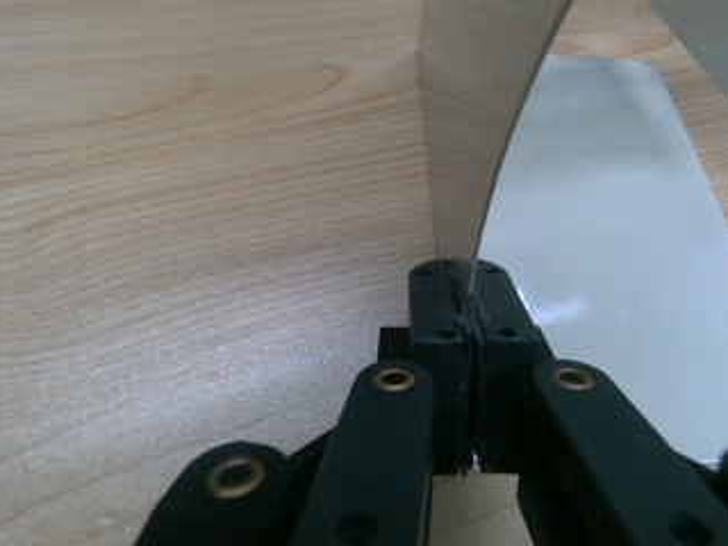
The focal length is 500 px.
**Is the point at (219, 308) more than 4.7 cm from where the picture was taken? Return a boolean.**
True

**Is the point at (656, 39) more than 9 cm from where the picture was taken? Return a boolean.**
True

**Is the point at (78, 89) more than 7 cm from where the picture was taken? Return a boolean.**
True

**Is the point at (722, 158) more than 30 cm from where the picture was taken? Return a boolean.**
False

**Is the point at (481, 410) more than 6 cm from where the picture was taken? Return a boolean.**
True

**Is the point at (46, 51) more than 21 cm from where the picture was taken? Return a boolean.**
False

